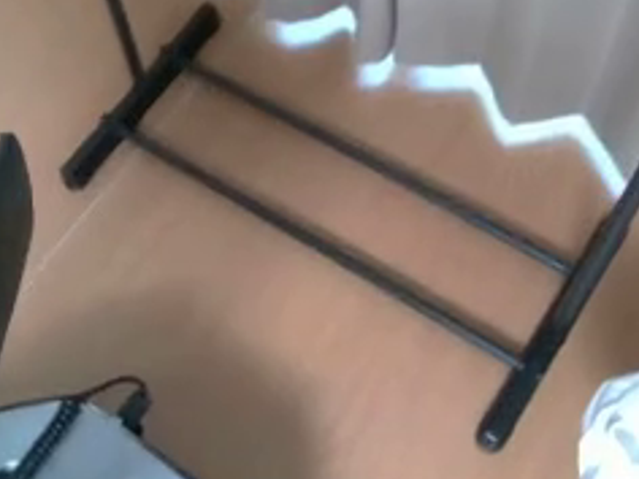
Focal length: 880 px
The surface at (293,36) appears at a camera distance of 1.54 m.
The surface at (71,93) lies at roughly 1.49 m from the camera.
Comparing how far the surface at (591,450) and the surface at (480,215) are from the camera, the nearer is the surface at (591,450).
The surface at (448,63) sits 1.44 m from the camera.
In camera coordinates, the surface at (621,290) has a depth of 1.32 m.
